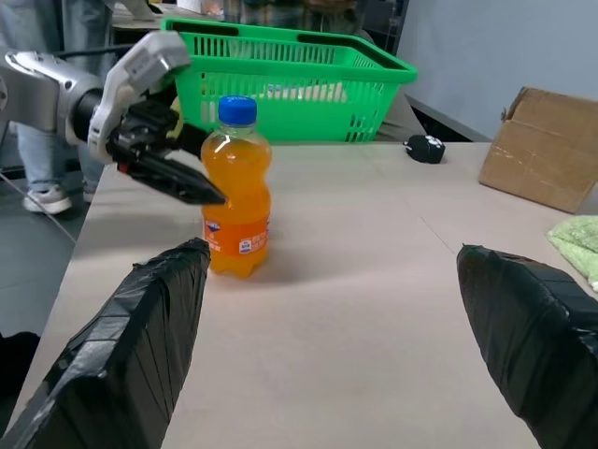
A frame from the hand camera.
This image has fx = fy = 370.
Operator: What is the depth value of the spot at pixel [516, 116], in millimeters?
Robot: 496 mm
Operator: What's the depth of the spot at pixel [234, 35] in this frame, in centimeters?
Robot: 72 cm
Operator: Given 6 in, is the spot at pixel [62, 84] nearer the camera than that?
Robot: no
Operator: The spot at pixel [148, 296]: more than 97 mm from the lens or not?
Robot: no
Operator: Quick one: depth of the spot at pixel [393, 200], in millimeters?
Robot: 483 mm
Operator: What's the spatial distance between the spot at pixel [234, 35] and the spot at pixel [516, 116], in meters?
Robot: 0.53 m
